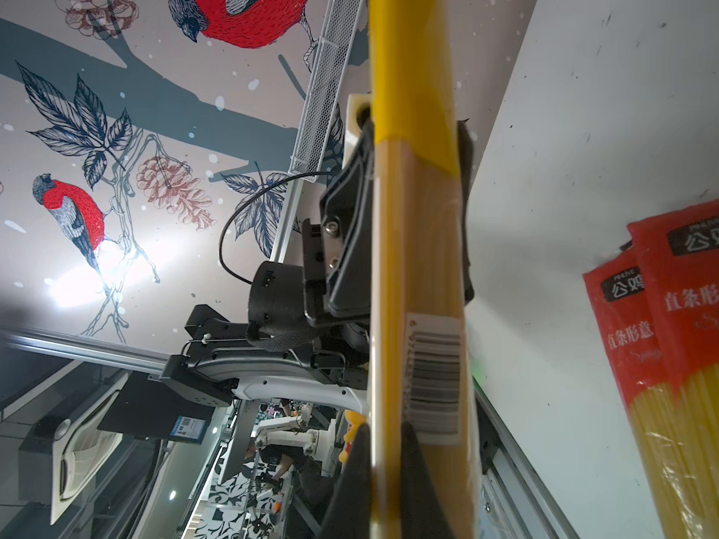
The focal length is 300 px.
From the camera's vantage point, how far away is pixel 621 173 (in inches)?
11.35

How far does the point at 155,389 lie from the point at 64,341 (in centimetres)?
22.2

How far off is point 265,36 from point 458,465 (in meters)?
0.736

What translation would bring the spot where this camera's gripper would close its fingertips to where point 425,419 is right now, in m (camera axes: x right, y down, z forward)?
(0.013, -0.006, -0.003)

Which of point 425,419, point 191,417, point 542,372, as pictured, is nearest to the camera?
point 425,419

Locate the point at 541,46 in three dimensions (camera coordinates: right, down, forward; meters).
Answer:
(0.315, -0.360, 0.492)

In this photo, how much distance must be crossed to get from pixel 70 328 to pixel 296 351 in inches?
28.47

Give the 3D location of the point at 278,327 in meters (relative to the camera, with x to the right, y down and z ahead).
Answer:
(-0.062, 0.043, 0.247)

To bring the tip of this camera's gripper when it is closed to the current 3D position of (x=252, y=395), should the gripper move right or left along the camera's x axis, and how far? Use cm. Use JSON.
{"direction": "left", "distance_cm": 14.8}

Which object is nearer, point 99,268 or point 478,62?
point 478,62

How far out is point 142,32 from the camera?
0.598 m

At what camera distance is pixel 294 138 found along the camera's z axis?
2.157ft

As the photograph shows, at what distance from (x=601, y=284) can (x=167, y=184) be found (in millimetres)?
765

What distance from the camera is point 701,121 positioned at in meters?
0.227

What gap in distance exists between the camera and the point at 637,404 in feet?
0.661

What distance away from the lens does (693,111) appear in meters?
0.234

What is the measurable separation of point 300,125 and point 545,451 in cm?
62.8

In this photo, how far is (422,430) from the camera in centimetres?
9.1

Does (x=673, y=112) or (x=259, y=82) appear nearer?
(x=673, y=112)

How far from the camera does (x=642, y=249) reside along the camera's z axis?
0.691 ft

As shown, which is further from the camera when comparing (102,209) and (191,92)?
(102,209)

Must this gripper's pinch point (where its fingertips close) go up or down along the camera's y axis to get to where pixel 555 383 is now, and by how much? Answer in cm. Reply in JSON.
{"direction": "down", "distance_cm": 6.6}

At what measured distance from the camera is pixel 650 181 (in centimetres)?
25.7

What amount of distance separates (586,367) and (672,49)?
0.302m

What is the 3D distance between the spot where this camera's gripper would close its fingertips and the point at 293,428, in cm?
137.6

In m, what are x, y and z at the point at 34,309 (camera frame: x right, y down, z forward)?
(-0.700, 0.081, 0.724)

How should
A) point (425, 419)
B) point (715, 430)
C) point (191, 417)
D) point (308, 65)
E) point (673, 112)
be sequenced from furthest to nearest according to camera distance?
1. point (191, 417)
2. point (308, 65)
3. point (673, 112)
4. point (715, 430)
5. point (425, 419)
